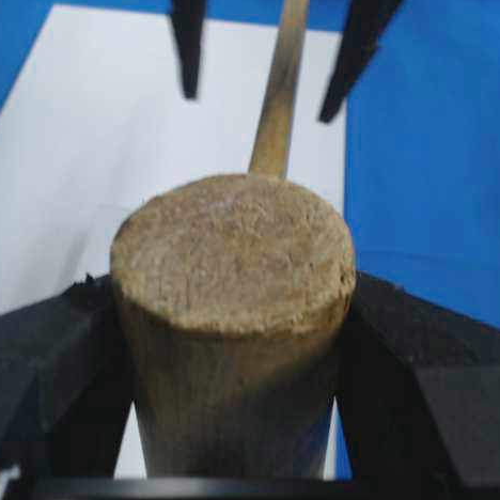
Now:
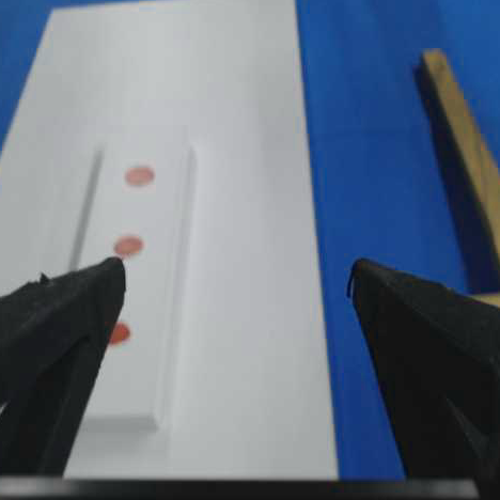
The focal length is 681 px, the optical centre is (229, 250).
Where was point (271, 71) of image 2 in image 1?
[309, 157]
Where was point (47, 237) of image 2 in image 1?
out of view
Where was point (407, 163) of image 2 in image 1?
hidden
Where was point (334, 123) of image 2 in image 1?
[377, 248]
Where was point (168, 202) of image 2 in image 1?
hidden
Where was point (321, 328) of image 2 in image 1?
out of view
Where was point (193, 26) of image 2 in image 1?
[222, 73]
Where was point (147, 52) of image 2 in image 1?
[162, 99]
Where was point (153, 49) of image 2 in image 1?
[169, 96]
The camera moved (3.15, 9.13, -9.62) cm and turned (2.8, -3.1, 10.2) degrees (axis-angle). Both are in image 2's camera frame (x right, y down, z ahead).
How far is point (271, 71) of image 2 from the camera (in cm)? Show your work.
In image 1: (309, 157)
Lens distortion: small
Corrected for the turn = (309, 157) rotated by (-2.8, 3.1, -10.2) degrees = (331, 174)
Shift in y = 174 - 71 = 103 px
Pixels from centre = 174 - 250 = -76 px
Depth = (focal length * move down - pixels from centre * move ahead) / shift = (681 * 9.13 - (-76) * (-9.62)) / 103 = (6217.53 - 731.12) / 103 = 5486.41 / 103 = 53.3 cm
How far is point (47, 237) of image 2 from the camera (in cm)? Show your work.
In image 1: out of view, so can't triangulate
Estimated depth ≈ 43.5 cm
